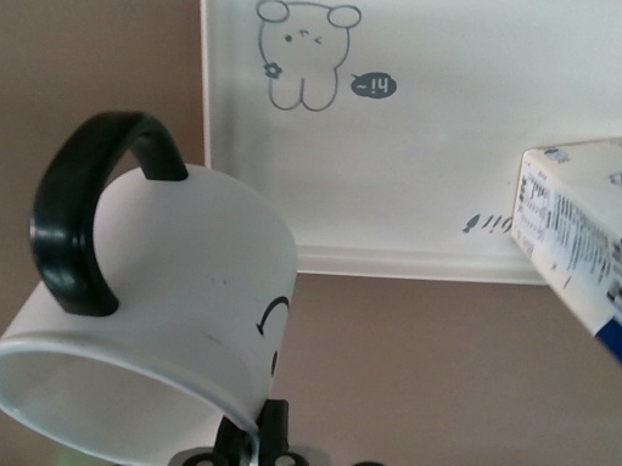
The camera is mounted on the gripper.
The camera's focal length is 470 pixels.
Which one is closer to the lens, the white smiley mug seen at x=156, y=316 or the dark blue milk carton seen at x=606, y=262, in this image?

The white smiley mug, by the look of it.

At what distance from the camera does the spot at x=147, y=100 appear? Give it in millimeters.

I'd estimate 291 millimeters.

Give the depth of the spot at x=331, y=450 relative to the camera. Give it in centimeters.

The camera is 50 centimeters from the spot at x=331, y=450.

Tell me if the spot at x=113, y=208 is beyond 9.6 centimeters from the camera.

yes

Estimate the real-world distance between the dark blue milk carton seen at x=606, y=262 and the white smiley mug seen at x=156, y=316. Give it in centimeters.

About 24 centimeters, straight-line.

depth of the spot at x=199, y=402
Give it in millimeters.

About 187 millimeters from the camera.

